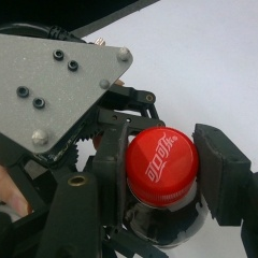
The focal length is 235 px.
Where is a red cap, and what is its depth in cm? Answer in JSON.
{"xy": [161, 163], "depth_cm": 8.6}
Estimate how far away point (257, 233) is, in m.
0.065
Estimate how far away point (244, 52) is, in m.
0.405
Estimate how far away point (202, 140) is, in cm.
9.0
